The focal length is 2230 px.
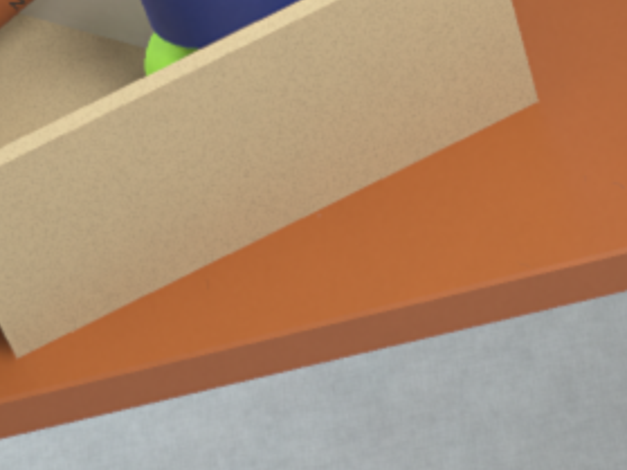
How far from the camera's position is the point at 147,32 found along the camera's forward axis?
1.26 meters

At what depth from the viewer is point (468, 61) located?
3.725 ft

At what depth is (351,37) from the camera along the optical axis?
1.10 meters

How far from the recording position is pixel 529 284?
3.596 feet

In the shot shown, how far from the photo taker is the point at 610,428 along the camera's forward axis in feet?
6.28

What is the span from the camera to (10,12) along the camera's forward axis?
4.134ft

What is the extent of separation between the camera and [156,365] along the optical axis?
1113mm
